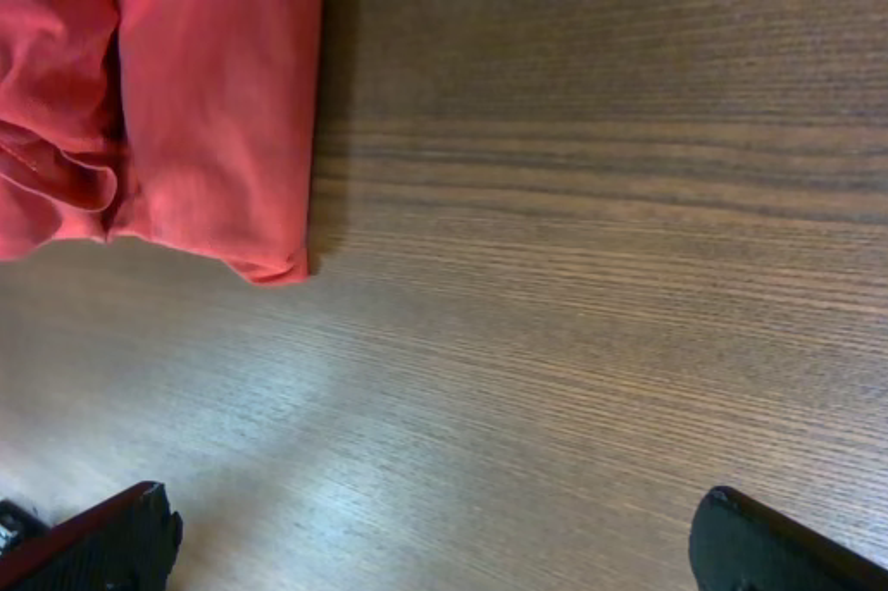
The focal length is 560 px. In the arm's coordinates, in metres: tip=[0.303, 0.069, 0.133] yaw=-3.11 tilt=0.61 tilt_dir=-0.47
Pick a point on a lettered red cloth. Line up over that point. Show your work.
Lettered red cloth: pixel (102, 119)
Where the gripper would land: (627, 353)
Gap right in the picture ≈ -0.269 m
Gap up in the picture ≈ 0.105 m
Picture right, in the arm's axes = (cos(yaw), sin(yaw)) = (cos(-3.11), sin(-3.11)) = (-1.000, -0.032)
Picture up, in the arm's axes = (-sin(yaw), cos(yaw)) = (0.032, -1.000)
Move = gap right × picture right + gap up × picture up = -0.269 × (-1.000, -0.032) + 0.105 × (0.032, -1.000) = (0.272, -0.096) m
Goal = tip + move = (0.303, 0.069) + (0.272, -0.096) = (0.575, -0.027) m
Length of the move = √(0.272² + (-0.096)²) = 0.288 m
Lined up before the move (within 0.02 m)? 0.288 ≥ 0.02, so no
